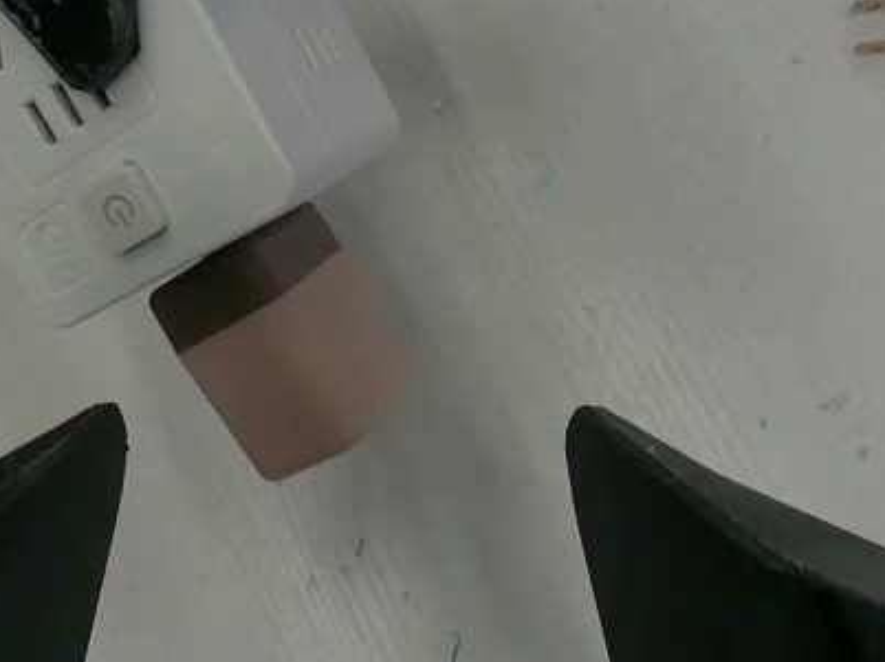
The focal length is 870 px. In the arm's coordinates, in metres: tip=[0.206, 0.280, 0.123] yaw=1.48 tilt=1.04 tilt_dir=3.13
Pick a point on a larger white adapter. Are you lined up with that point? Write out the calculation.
Larger white adapter: at (254, 102)
Going straight down, the gripper lands at: (352, 429)
Offset right in the picture ≈ -0.009 m
Offset up in the picture ≈ 0.046 m
Picture right, in the arm's axes = (cos(yaw), sin(yaw)) = (cos(1.48), sin(1.48)) = (0.091, 0.996)
Picture up, in the arm's axes = (-sin(yaw), cos(yaw)) = (-0.996, 0.091)
Move = offset right * picture right + offset up * picture up = -0.009 * (0.091, 0.996) + 0.046 * (-0.996, 0.091) = (-0.047, -0.005) m
New position = tip + move = (0.206, 0.280) + (-0.047, -0.005) = (0.159, 0.275) m
Length of the move = sqrt((-0.047)^2 + (-0.005)^2) = 0.047 m
Lined up (within 0.02 m)? 0.047 >= 0.02, so no
